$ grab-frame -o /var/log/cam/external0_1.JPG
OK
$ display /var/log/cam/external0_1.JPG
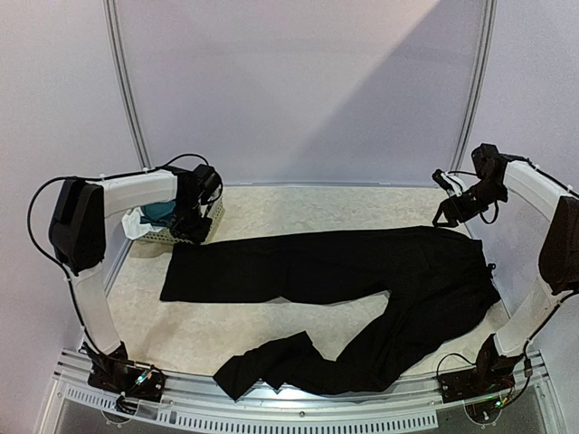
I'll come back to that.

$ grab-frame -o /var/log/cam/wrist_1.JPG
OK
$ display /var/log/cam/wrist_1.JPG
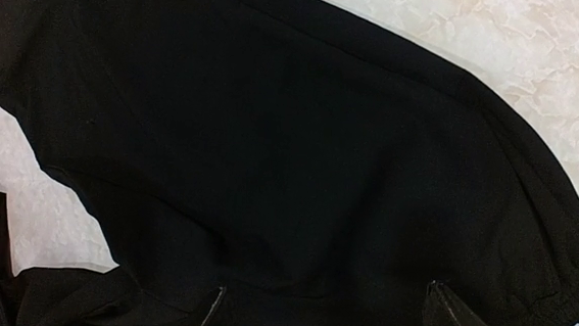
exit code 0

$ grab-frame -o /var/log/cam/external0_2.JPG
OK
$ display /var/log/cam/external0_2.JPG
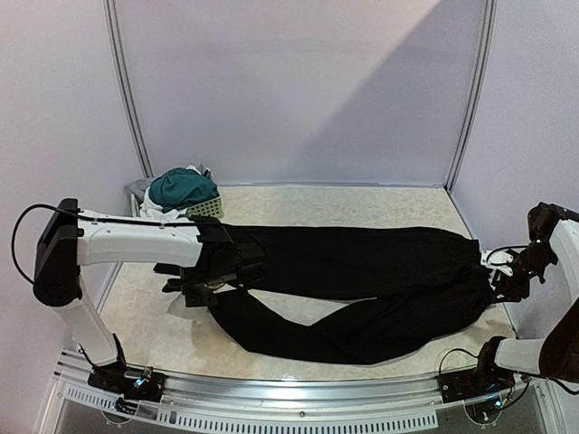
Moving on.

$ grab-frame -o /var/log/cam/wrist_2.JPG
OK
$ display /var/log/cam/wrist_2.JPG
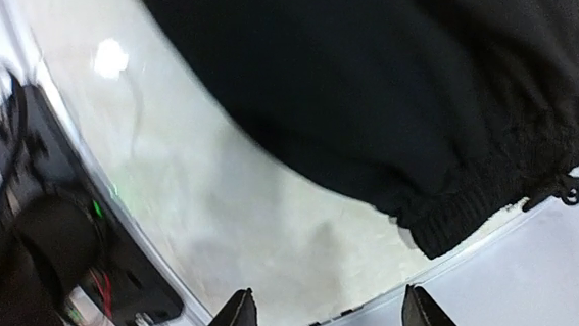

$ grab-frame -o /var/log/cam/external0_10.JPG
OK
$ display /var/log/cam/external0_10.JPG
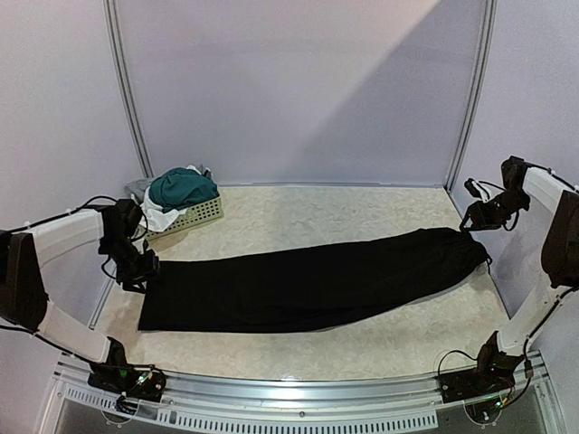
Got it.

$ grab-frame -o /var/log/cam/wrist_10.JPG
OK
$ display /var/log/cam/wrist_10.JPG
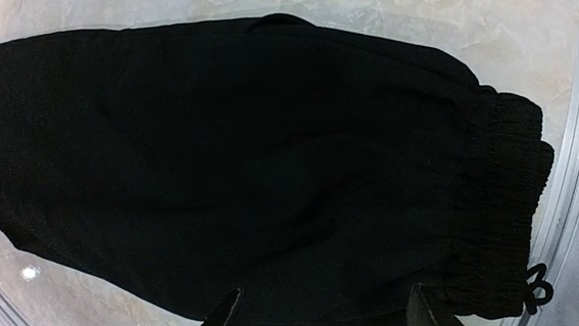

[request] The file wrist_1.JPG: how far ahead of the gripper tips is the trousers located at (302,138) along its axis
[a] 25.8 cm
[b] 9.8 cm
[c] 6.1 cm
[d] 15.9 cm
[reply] [d]
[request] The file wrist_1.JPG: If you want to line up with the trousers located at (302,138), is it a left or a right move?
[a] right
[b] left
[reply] [b]
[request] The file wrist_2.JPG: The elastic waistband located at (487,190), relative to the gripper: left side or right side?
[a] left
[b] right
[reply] [b]
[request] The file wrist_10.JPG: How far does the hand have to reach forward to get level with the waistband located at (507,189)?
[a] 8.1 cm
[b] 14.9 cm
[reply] [a]
